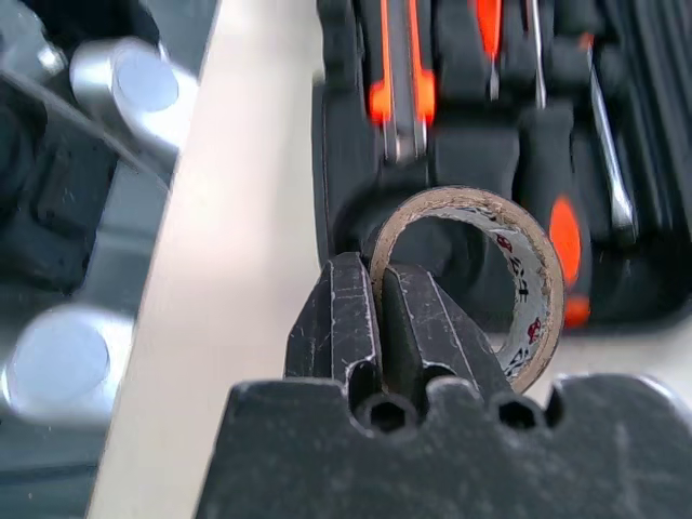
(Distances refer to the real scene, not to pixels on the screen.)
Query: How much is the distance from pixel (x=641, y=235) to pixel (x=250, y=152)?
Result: Somewhere around 17.2 cm.
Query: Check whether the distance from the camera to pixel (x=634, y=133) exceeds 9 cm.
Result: yep
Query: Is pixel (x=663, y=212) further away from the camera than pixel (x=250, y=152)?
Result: nope
